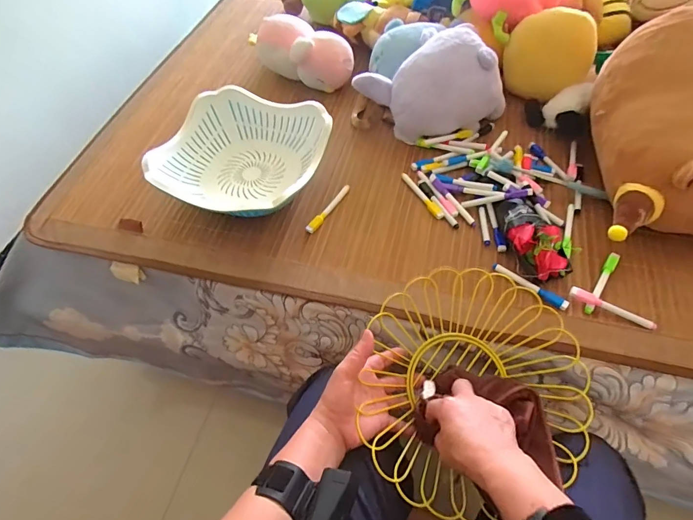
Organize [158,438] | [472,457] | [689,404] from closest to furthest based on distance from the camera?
[472,457] < [689,404] < [158,438]

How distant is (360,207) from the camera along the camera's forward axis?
2.149 feet

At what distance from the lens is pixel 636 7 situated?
2.548 feet

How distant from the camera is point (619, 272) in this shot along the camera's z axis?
0.564m

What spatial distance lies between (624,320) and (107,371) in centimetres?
134.5

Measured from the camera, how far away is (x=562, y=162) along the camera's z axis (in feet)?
2.241

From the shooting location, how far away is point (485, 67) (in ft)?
2.134

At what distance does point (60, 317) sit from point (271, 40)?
687 millimetres

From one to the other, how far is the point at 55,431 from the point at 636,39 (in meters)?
1.647

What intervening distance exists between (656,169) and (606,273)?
0.504 feet

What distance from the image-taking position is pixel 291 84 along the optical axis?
2.817ft

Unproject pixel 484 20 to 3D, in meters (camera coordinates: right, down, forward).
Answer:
(0.269, -0.465, 0.747)

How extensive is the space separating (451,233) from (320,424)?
1.161 ft

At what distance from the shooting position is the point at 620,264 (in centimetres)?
57.1

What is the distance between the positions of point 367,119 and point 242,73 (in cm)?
33.3

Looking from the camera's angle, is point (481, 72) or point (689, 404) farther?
point (481, 72)

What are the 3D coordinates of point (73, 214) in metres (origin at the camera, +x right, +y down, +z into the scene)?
(-0.475, -0.078, 0.689)

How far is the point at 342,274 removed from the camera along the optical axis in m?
0.589

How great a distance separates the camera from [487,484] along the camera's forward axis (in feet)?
1.146

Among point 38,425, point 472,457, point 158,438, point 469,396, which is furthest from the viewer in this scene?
point 158,438

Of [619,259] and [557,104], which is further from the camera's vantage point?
[557,104]

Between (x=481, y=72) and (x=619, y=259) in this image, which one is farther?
(x=481, y=72)

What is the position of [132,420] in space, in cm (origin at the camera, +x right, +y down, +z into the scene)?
(-68.4, 51.6, 125.5)
